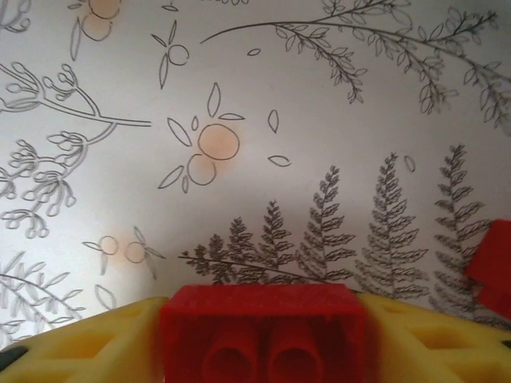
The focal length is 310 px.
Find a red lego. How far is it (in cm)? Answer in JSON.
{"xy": [245, 333], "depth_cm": 7.1}
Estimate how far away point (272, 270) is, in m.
0.096
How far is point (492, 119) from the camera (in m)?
0.092
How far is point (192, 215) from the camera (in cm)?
9.7
